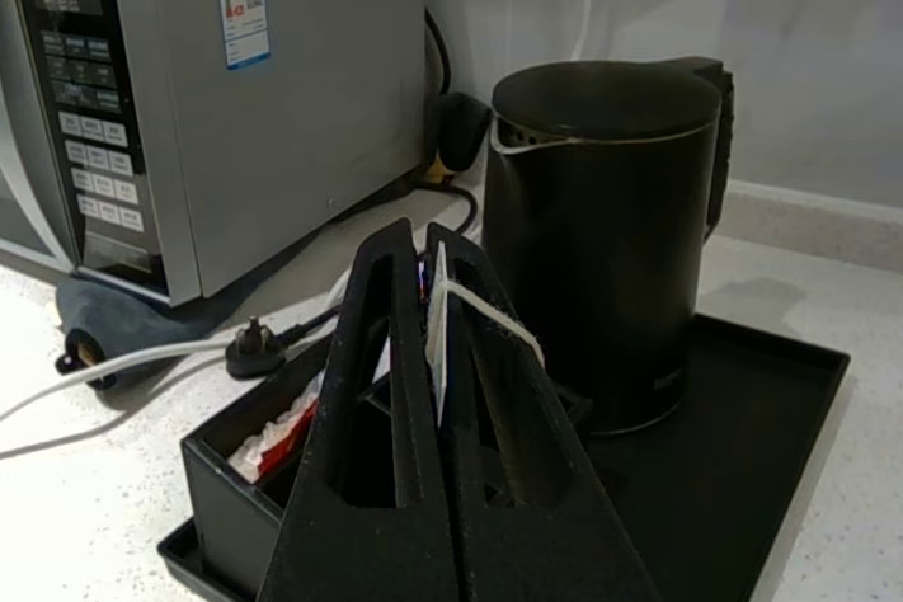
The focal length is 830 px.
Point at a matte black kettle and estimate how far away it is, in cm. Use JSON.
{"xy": [608, 165], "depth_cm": 39.6}
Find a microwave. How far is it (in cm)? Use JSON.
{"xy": [135, 38], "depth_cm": 47.9}
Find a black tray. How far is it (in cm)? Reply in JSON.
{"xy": [699, 476], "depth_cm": 43.5}
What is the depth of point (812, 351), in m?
0.509
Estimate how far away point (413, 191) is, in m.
0.786
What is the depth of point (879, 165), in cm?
59.9
